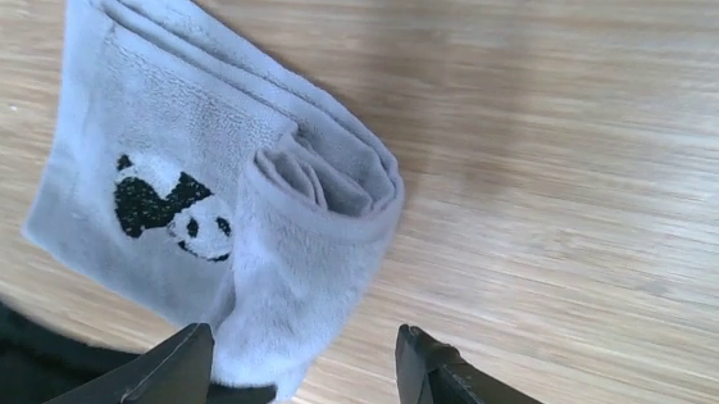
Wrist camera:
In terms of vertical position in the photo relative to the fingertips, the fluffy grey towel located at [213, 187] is further up.
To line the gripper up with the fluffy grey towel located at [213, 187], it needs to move 0.041 m to the left.
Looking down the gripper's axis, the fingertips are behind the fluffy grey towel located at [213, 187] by 0.091 m.
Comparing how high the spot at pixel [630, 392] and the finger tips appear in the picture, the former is lower.
